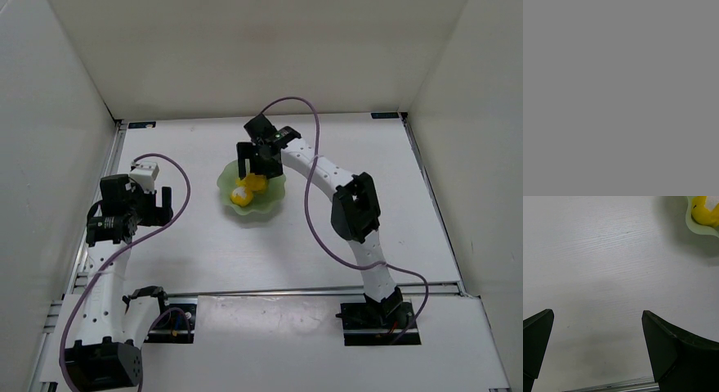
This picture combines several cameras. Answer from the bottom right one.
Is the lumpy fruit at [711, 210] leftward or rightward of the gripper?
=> right
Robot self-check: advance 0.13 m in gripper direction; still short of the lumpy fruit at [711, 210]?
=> yes
